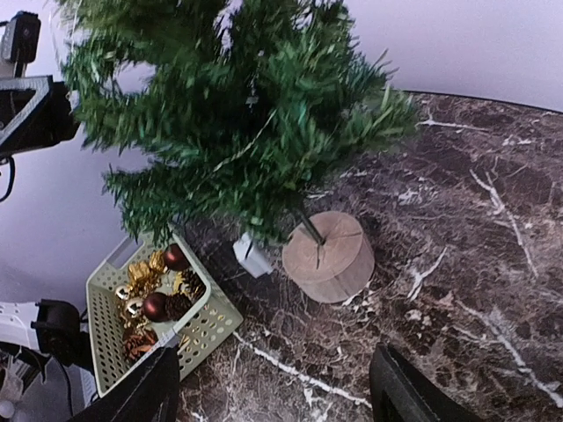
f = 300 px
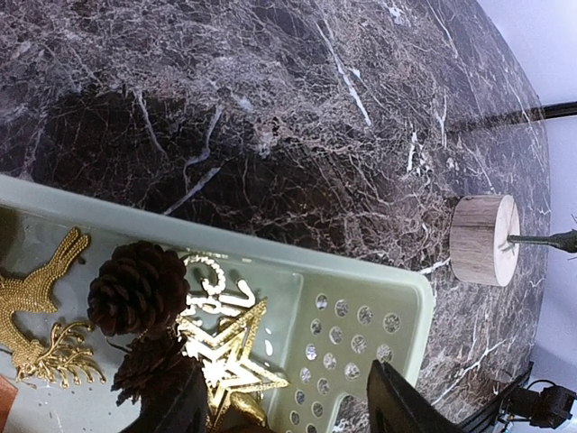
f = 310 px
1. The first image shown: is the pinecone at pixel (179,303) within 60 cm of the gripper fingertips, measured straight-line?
Yes
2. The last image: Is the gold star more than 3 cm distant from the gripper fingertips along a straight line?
Yes
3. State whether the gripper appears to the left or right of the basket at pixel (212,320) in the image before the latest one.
Right
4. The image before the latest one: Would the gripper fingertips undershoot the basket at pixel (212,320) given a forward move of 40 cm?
No
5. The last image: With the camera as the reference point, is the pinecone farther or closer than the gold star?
Closer
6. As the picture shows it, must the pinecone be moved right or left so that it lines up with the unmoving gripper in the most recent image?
Right
